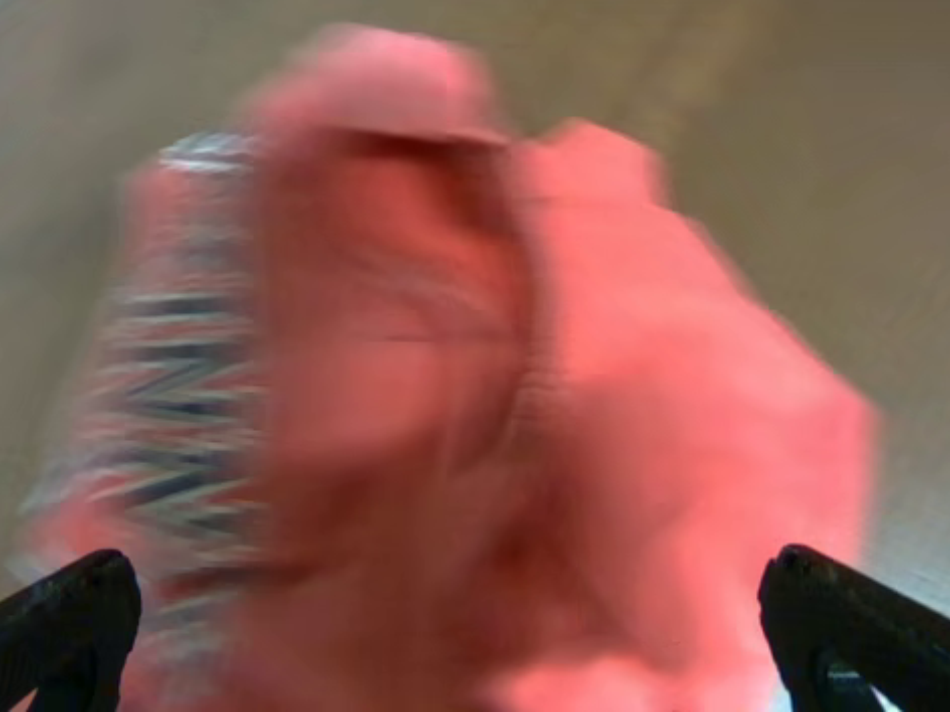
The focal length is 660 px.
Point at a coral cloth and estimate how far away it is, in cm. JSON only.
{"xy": [461, 441], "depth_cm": 19.1}
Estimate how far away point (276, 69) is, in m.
0.27
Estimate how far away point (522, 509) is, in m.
0.18
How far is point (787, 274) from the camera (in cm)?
20.3
